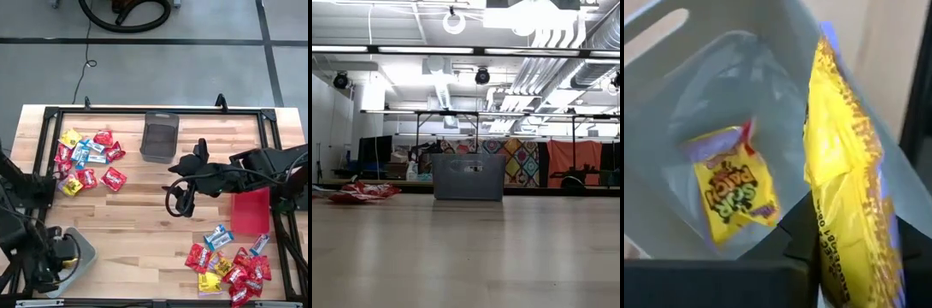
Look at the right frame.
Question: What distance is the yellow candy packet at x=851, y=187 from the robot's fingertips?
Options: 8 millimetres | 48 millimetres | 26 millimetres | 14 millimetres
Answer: 48 millimetres

